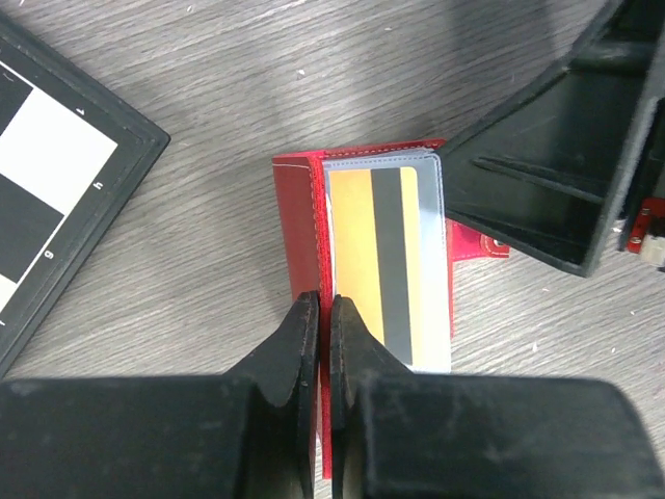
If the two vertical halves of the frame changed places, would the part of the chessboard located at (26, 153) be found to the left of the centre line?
no
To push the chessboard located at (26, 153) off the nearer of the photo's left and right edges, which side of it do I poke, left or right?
right
